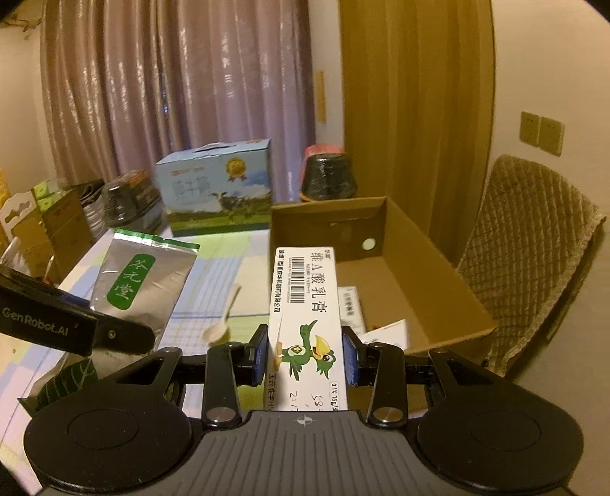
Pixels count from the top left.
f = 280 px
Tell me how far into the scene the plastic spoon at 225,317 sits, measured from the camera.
44.8 centimeters
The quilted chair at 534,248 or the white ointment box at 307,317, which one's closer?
The white ointment box
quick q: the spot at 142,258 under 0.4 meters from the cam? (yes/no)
Yes
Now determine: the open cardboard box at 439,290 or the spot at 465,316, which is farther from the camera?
The open cardboard box at 439,290
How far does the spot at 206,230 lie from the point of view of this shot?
67.9 centimeters
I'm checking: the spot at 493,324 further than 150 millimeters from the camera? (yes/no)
Yes
